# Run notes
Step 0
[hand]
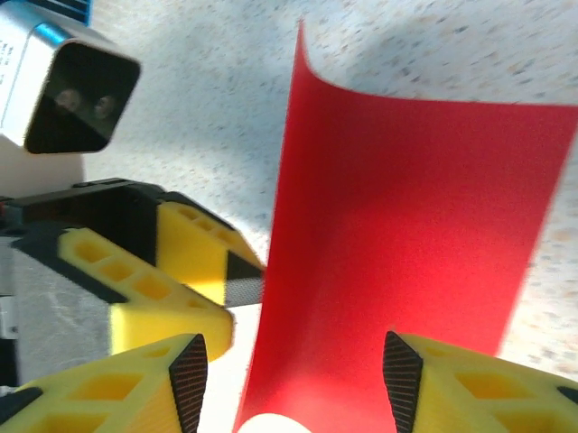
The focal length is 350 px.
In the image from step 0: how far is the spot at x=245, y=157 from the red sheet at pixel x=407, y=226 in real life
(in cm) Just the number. 13.9
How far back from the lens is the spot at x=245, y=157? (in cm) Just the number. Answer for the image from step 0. 26.0
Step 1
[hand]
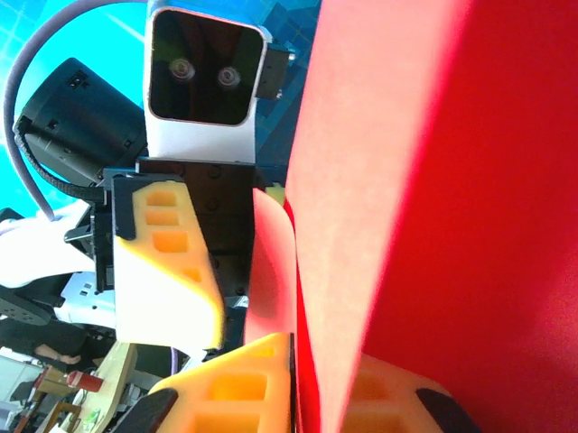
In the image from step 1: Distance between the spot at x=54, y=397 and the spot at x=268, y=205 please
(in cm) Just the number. 288.2
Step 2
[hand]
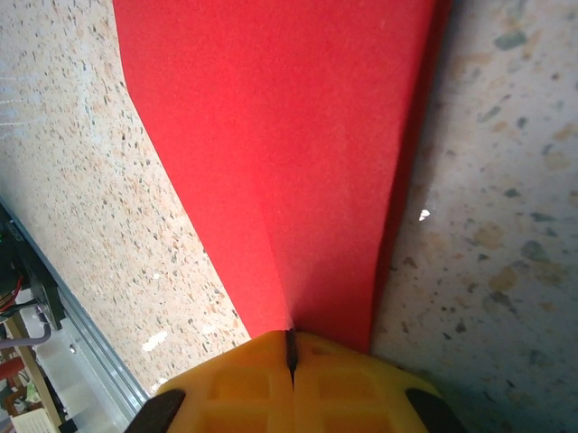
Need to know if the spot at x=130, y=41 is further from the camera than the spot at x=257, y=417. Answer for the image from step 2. Yes
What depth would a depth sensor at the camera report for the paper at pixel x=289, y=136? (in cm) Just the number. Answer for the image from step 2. 6.9
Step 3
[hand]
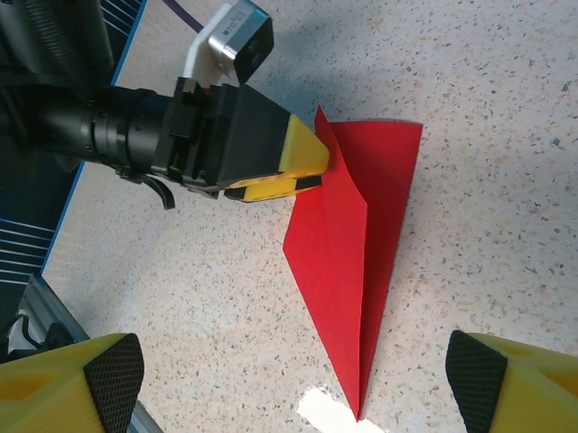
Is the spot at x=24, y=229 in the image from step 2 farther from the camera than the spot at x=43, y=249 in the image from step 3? No
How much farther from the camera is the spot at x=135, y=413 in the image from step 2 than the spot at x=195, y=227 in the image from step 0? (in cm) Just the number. 11.0
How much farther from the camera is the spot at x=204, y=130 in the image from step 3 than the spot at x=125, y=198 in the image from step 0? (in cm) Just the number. 3.8
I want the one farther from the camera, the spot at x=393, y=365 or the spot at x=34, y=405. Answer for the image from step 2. spot at x=34, y=405
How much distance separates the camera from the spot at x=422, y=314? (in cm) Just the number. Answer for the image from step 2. 6.4
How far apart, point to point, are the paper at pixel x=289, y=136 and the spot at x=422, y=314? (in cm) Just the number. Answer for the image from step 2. 4.2
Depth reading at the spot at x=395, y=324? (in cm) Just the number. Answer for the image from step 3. 21.0
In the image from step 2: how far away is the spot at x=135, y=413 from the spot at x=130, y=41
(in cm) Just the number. 27.5
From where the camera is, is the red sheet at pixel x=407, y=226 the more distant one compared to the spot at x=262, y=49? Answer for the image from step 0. No
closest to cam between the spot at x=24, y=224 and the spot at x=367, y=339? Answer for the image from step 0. spot at x=24, y=224
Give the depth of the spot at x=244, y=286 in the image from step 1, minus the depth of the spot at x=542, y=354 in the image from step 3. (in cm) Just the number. 10.5
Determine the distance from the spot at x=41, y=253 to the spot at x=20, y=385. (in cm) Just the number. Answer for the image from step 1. 318.4
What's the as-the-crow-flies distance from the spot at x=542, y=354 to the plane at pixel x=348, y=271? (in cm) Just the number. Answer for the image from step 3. 15.1
